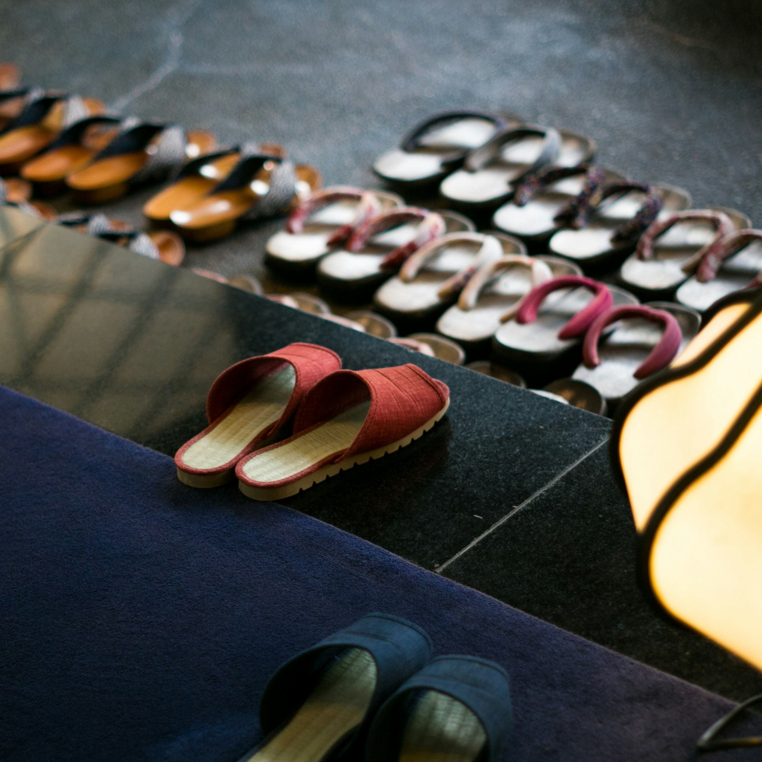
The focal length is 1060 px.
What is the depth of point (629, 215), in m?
2.309
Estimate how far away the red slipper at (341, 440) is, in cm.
155.0
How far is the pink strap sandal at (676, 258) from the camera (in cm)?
218.4
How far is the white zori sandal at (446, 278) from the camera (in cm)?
224.8
